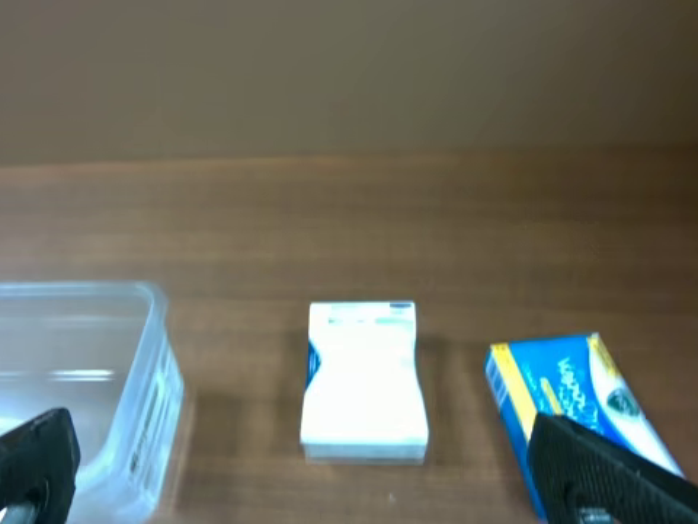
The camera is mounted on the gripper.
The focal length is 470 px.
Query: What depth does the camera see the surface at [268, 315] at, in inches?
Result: 16.1 inches
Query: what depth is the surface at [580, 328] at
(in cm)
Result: 39.6 centimeters
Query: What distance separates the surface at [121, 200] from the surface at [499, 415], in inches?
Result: 17.9 inches
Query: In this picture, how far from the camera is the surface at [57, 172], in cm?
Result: 57.6 centimeters
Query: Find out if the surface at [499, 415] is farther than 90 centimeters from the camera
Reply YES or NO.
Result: NO
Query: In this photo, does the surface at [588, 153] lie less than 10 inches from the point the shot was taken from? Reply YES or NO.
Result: NO
